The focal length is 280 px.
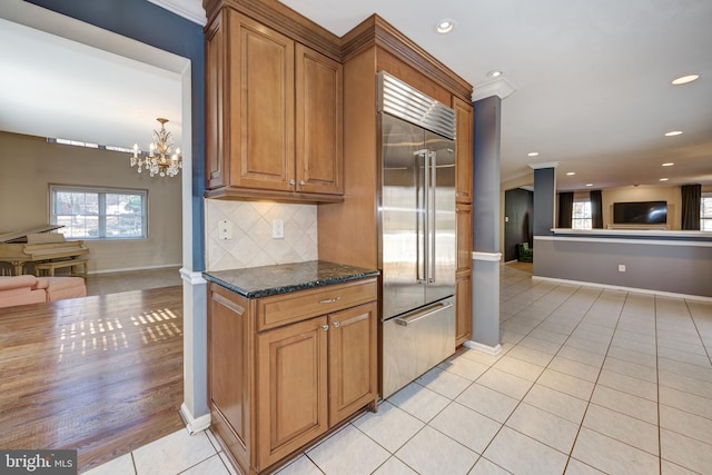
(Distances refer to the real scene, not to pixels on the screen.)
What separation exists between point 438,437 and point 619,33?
286 centimetres

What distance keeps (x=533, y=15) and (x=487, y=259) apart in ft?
6.08

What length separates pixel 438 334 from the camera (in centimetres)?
229

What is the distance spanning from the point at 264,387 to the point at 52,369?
2.39 m

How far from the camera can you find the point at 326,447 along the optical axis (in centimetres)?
159

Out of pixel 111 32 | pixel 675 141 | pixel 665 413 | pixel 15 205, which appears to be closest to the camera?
pixel 111 32

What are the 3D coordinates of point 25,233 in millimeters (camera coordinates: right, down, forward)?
(-6542, -88, 5629)

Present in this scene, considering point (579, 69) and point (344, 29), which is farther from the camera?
point (579, 69)

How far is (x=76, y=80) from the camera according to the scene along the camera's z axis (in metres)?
3.17

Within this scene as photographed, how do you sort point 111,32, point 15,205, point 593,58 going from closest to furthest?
1. point 111,32
2. point 593,58
3. point 15,205

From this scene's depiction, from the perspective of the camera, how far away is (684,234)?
4.61 metres

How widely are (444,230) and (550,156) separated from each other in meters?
4.59

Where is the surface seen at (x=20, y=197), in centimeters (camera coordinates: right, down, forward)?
(-685, -82, 582)

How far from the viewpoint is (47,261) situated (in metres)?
5.72

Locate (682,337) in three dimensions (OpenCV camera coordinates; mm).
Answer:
(3563, 1093, 3107)

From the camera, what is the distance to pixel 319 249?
2285 millimetres

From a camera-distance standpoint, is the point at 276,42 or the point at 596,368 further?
the point at 596,368

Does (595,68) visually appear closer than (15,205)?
Yes

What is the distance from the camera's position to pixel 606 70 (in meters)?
2.39

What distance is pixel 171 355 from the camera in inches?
105

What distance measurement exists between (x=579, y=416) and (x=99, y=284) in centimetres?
771

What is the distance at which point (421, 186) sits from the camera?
208cm

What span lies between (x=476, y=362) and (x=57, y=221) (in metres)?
8.67
